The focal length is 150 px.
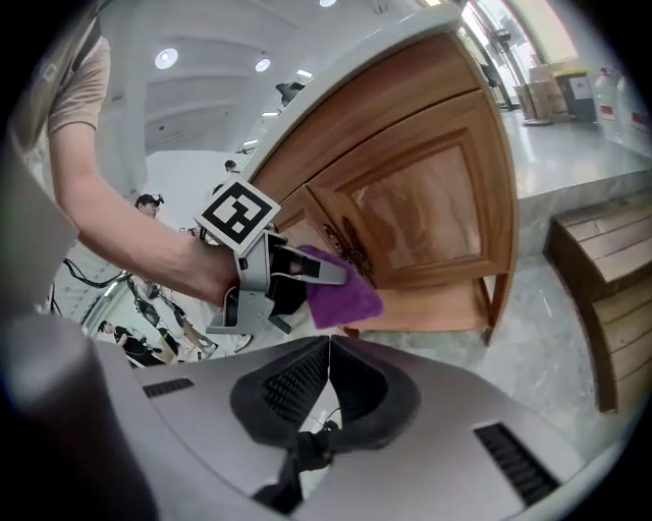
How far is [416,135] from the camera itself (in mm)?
140

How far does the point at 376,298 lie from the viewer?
0.217 meters

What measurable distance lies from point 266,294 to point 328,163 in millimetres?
203

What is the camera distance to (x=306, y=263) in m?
0.171

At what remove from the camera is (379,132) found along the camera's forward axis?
15.4 centimetres

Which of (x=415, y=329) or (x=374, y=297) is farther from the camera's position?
(x=415, y=329)

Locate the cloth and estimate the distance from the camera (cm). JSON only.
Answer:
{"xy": [343, 292], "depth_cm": 20.7}

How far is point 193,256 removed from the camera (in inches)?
4.94

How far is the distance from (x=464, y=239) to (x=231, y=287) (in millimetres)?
334

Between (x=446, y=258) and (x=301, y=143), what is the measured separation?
0.312 metres

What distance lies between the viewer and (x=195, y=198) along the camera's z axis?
2650 mm

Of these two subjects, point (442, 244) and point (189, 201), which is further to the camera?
point (189, 201)

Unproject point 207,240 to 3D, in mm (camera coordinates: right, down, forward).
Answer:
(-133, -24, 143)

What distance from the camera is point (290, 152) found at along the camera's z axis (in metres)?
0.213

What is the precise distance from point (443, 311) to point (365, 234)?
1.442 ft

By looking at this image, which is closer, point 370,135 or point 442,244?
point 370,135

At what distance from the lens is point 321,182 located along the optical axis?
0.775 ft

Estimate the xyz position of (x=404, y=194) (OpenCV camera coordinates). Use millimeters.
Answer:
(112, -100, 203)

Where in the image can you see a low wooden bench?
(610, 290)
